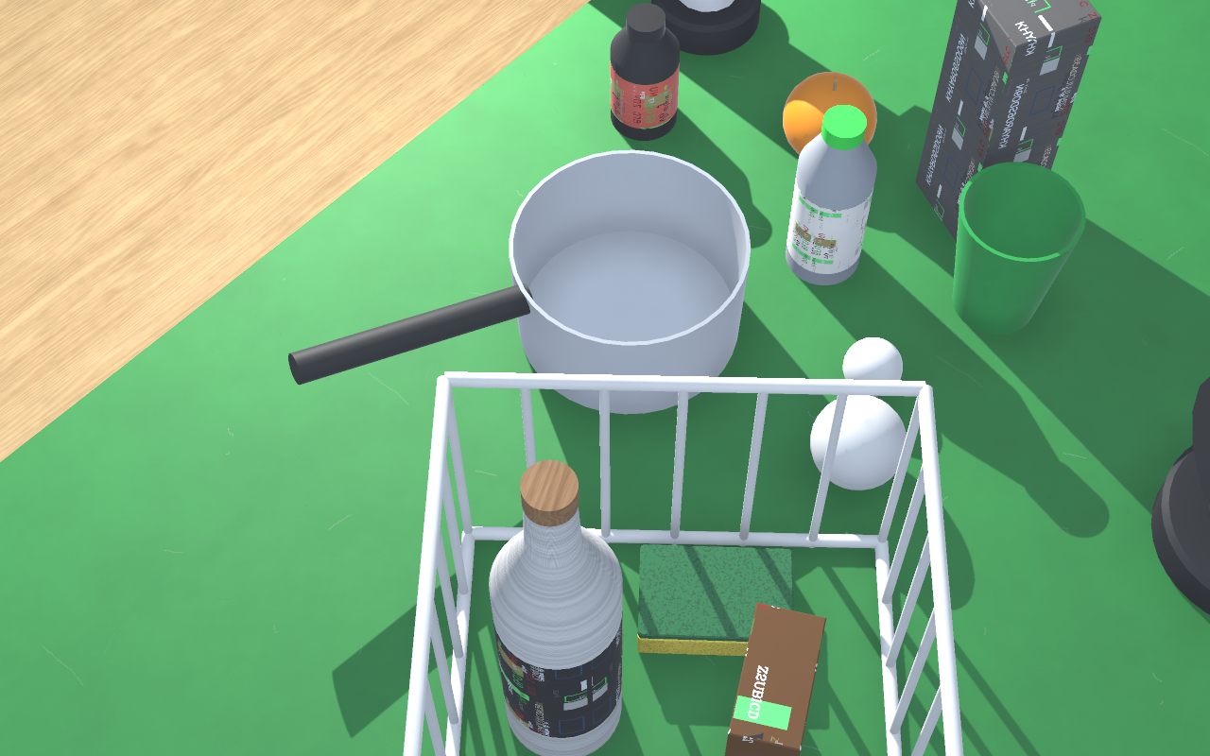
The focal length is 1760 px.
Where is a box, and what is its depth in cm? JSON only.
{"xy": [1003, 91], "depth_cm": 119.9}
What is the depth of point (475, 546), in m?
1.219
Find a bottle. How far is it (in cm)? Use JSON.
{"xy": [644, 75], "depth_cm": 134.4}
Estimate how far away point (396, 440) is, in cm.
126.4
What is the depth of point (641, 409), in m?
1.270
